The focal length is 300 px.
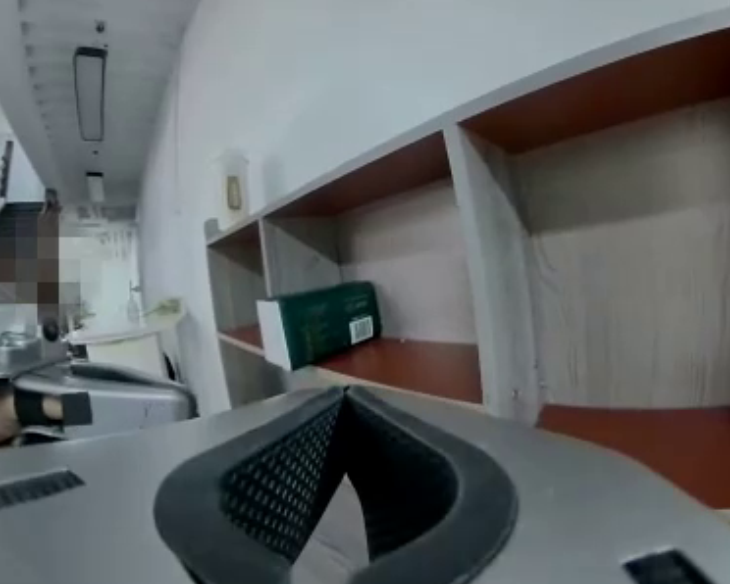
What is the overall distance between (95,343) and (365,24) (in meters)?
1.381

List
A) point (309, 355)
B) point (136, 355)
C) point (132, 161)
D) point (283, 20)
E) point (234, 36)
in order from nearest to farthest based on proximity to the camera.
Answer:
point (309, 355), point (283, 20), point (234, 36), point (136, 355), point (132, 161)

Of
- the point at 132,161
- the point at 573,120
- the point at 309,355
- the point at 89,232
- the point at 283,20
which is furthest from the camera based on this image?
the point at 89,232

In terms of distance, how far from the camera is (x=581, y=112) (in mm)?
167

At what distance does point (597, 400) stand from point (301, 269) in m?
0.411

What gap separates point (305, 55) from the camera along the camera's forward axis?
1.564ft

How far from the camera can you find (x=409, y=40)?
31.4 centimetres

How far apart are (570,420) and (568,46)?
1.209 feet

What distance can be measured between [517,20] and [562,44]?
6.1 cm

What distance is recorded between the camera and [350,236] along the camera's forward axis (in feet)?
1.543

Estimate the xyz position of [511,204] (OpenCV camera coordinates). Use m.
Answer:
(0.133, -0.075, 0.243)

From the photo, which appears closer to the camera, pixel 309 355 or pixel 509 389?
pixel 509 389

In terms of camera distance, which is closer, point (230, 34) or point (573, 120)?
point (573, 120)

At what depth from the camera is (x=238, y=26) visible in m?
0.697

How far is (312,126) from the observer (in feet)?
1.620

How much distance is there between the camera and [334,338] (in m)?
0.389

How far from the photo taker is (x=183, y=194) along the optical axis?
1335 millimetres

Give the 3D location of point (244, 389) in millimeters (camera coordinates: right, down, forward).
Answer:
(-286, 240, 685)

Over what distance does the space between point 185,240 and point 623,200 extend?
163.8 centimetres

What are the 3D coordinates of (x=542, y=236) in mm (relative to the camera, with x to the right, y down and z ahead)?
(177, -50, 267)

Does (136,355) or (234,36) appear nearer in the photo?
(234,36)

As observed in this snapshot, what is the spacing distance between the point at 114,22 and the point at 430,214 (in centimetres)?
236.4

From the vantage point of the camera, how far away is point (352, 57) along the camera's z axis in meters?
0.391
